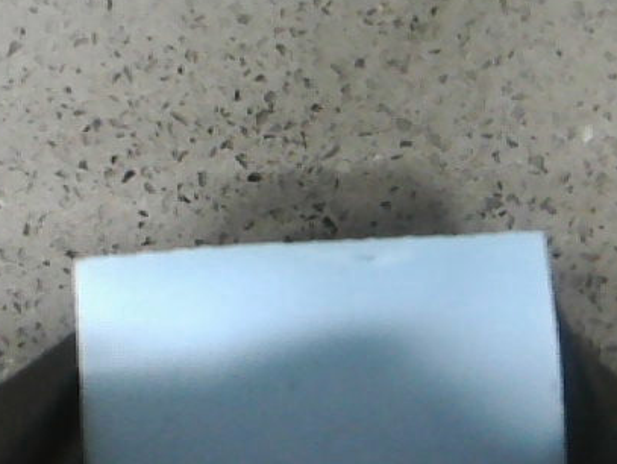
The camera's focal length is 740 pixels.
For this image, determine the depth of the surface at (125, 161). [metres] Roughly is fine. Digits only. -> 0.15
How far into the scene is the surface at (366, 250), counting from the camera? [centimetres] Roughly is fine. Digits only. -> 9
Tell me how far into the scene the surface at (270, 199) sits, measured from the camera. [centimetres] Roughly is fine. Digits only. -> 15
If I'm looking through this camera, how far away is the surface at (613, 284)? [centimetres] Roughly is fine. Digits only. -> 15
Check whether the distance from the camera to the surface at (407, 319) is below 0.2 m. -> yes
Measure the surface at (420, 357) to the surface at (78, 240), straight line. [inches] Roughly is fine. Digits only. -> 3
